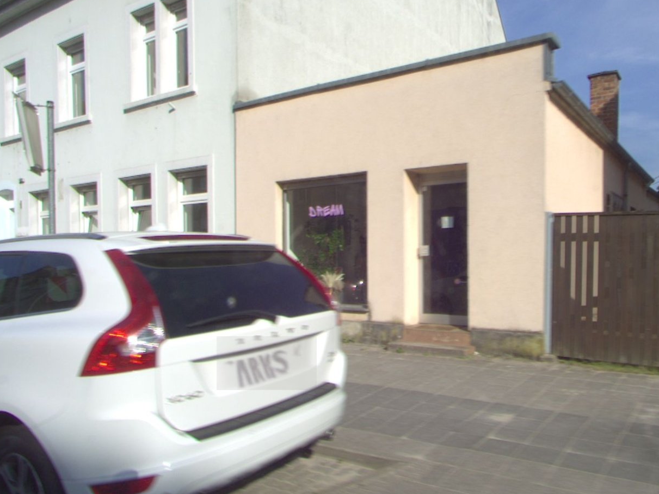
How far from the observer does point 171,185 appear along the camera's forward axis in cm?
1113

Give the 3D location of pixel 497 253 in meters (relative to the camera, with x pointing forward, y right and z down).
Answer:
(6.72, 2.17, 0.08)

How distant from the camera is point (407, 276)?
767 cm

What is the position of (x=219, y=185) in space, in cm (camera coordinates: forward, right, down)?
(1013, -197, -107)

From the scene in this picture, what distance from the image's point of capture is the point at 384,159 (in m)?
7.84

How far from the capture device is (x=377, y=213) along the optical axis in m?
7.92

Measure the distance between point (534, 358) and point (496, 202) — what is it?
77.2 inches

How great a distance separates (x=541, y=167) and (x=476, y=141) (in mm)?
953

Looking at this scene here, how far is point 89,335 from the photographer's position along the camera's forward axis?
2491 mm

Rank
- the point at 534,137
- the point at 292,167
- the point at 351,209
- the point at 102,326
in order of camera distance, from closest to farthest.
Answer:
the point at 102,326
the point at 534,137
the point at 292,167
the point at 351,209

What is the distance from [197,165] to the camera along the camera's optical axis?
10.5 m

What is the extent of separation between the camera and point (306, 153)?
883cm

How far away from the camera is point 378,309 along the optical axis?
310 inches

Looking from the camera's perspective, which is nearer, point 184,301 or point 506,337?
point 184,301

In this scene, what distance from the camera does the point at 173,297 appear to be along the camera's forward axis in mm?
2696

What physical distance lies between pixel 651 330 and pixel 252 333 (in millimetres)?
4881

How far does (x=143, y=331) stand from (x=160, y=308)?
0.53 feet

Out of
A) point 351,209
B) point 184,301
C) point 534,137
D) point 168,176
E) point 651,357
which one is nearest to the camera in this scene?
point 184,301

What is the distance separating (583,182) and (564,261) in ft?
5.91

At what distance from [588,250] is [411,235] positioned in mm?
2560

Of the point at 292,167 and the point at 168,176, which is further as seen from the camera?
the point at 168,176

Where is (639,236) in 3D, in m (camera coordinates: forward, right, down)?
(5.66, 3.48, -0.12)
